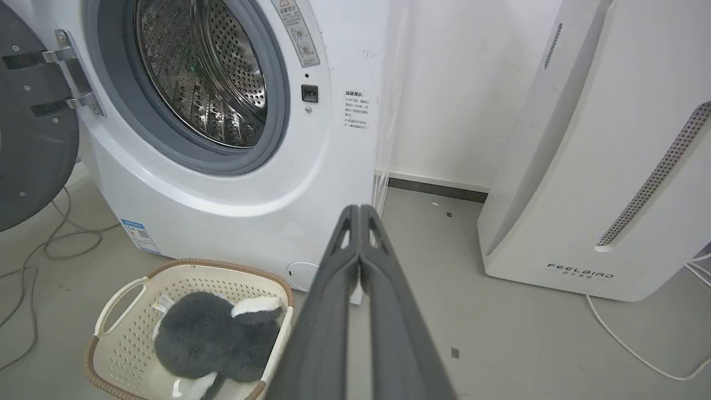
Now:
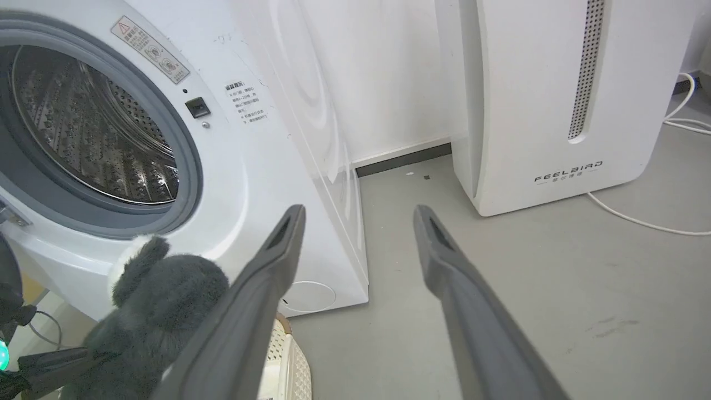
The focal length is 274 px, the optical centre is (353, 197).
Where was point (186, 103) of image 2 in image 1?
[302, 85]
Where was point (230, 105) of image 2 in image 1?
[341, 106]
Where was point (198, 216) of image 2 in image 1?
[257, 174]
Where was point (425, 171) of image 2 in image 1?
[449, 208]
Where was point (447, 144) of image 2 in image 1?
[484, 194]
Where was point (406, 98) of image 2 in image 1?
[464, 138]
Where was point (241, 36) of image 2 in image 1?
[382, 59]
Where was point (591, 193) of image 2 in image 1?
[589, 297]
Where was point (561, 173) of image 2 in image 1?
[573, 269]
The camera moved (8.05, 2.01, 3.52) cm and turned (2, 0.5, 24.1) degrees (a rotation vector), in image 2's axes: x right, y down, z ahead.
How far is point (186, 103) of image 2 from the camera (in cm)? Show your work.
Same point in image 1: (302, 85)
Lens distortion: small
With the camera's turn undone = (302, 85) rotated by (-2, -0.5, -24.1) degrees = (261, 126)
Shift in x = 261 − 186 = 75 px
Pixels from centre = 261 − 353 = -92 px
Depth = (focal length × move right − pixels from centre × move ahead) / shift = (274 × 8.05 − (-92) × 3.52) / 75 = (2205.7 − (-323.84)) / 75 = 2529.54 / 75 = 33.7 cm
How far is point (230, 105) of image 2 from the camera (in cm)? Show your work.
Same point in image 1: (341, 106)
Lens distortion: small
With the camera's turn undone = (341, 106) rotated by (-2, -0.5, -24.1) degrees = (305, 129)
Shift in x = 305 − 230 = 75 px
Pixels from centre = 305 − 353 = -48 px
Depth = (focal length × move right − pixels from centre × move ahead) / shift = (274 × 8.05 − (-48) × 3.52) / 75 = (2205.7 − (-168.96)) / 75 = 2374.66 / 75 = 31.7 cm
